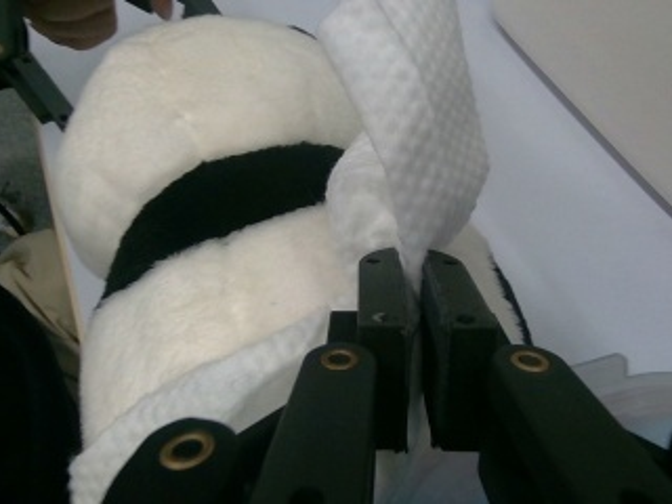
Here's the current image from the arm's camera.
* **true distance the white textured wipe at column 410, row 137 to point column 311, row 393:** 58 millimeters
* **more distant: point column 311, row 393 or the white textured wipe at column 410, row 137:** the white textured wipe at column 410, row 137
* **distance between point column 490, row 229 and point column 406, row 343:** 195 millimeters
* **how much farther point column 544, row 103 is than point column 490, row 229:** 39 millimeters
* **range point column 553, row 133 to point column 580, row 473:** 275 millimeters
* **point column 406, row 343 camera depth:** 75 millimeters
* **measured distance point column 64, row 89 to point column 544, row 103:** 366 millimeters
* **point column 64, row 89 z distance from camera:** 375 millimeters
